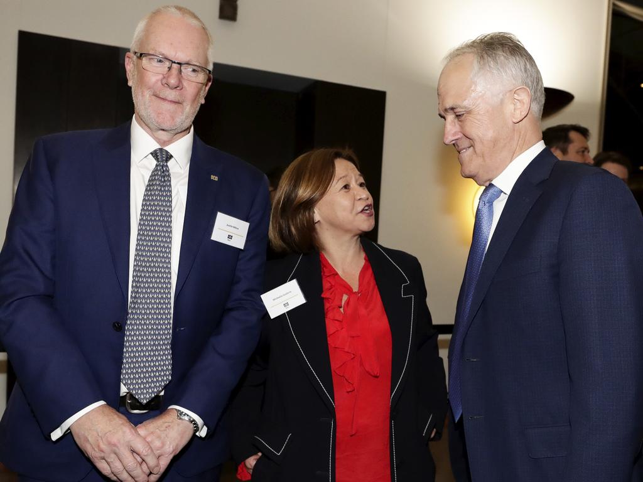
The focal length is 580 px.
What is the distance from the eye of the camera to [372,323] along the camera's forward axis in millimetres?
2211

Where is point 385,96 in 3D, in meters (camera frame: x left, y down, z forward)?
(-0.51, -1.16, 4.66)

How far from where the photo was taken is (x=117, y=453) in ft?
4.89

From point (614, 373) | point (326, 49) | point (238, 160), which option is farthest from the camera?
point (326, 49)

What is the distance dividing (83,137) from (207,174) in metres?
0.40

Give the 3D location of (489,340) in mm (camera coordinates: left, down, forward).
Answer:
(-422, 250, 1449)

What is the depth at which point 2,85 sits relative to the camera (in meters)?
3.54

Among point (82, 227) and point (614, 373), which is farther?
point (82, 227)

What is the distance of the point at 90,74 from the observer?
3.70m

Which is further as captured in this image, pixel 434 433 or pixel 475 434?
pixel 434 433

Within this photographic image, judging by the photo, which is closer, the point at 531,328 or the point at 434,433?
the point at 531,328

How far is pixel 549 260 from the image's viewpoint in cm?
133

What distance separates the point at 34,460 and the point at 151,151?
96 cm

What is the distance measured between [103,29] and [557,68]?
406 cm

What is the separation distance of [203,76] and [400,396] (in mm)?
1335

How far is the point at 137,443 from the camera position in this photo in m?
1.50

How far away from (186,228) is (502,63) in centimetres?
103

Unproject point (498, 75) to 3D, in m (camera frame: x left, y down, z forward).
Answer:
(-0.47, -0.44, 1.52)

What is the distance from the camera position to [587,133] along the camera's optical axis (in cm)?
436

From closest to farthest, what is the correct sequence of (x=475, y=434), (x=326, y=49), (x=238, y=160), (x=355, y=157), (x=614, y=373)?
(x=614, y=373), (x=475, y=434), (x=238, y=160), (x=355, y=157), (x=326, y=49)

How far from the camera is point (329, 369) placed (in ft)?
6.94

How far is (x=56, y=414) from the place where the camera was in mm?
1523

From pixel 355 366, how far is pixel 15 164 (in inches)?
105
